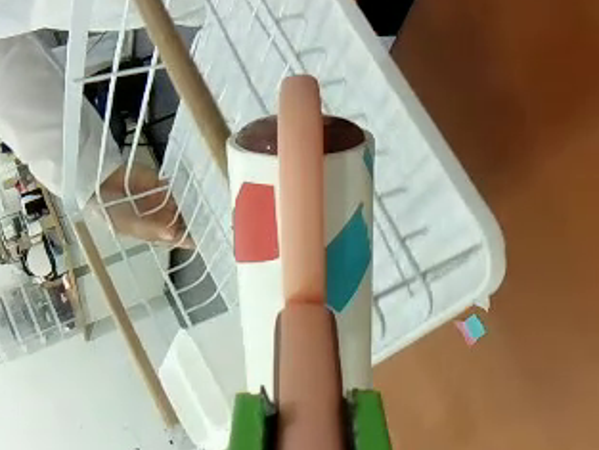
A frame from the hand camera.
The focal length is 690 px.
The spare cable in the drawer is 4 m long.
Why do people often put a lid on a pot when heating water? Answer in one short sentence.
A lid keeps the heat in, so the water boils sooner.
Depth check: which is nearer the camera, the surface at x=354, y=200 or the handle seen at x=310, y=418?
The handle seen at x=310, y=418.
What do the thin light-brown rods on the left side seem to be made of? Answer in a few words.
They look like wood.
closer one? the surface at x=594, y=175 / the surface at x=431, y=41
The surface at x=594, y=175.
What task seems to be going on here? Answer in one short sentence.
A gripper seems to be holding a mug by its handle near a white dish rack.
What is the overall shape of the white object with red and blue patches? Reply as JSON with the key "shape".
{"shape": "cylinder"}
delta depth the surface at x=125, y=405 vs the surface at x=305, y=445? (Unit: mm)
4953 millimetres.
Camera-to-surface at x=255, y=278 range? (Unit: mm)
215 millimetres.
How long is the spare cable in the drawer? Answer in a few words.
4 m
